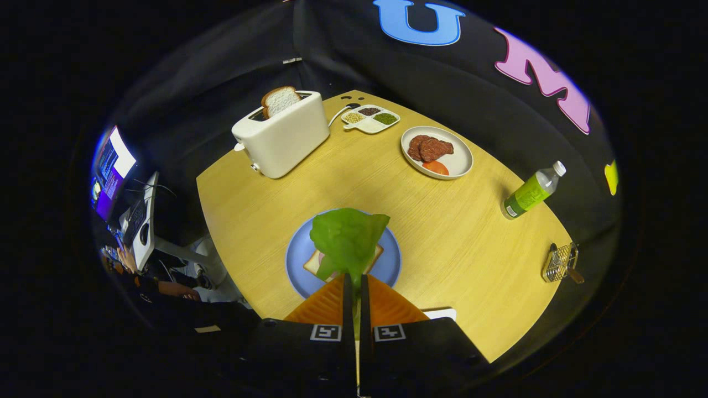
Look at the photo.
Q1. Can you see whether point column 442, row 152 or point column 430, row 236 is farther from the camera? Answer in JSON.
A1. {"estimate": "point column 442, row 152"}

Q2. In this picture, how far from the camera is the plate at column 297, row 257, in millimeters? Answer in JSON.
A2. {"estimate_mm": 295}

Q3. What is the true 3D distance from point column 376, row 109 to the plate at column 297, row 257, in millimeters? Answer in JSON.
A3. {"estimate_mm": 580}

